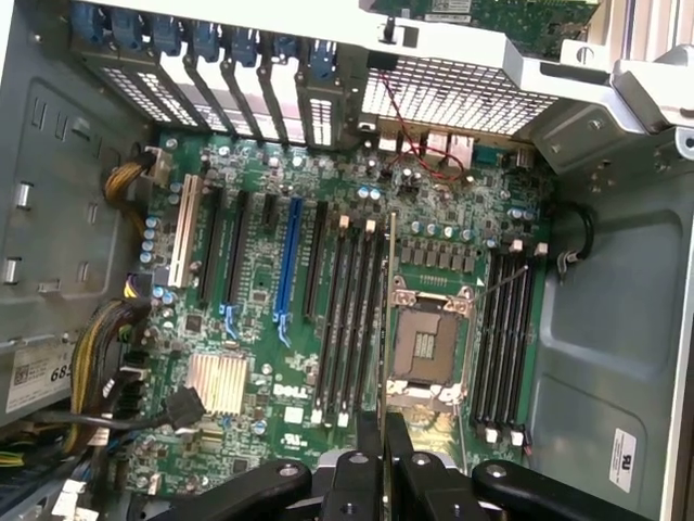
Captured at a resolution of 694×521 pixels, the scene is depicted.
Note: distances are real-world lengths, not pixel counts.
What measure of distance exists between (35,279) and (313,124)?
0.19 m

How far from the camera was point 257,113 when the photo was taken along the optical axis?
11.38 inches

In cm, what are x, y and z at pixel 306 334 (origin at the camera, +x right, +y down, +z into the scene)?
(-3.2, 5.5, 33.9)

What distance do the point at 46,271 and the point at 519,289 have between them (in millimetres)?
327

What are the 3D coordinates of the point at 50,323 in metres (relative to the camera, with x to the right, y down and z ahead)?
(-0.174, 0.034, 0.248)

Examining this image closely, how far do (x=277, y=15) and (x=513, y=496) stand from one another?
202mm

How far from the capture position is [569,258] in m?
0.32

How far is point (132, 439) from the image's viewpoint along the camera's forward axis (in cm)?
32.4

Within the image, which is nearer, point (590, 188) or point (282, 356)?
point (590, 188)

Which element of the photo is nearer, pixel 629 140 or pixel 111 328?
pixel 629 140

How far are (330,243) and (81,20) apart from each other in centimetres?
20.6

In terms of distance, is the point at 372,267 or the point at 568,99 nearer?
the point at 568,99

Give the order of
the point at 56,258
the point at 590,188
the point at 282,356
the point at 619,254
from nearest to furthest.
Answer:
the point at 56,258 → the point at 619,254 → the point at 590,188 → the point at 282,356

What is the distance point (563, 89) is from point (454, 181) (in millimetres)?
138

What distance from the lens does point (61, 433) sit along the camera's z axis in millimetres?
290

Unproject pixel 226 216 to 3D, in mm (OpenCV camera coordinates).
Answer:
(-95, -39, 338)

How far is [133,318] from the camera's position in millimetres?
271

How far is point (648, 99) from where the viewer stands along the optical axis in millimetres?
202

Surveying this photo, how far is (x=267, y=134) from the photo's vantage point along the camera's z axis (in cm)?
32.9

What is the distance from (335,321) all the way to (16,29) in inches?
9.99

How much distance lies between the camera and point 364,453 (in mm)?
109

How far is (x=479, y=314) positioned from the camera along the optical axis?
1.130 ft

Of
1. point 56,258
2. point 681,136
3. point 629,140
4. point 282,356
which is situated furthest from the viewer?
point 282,356
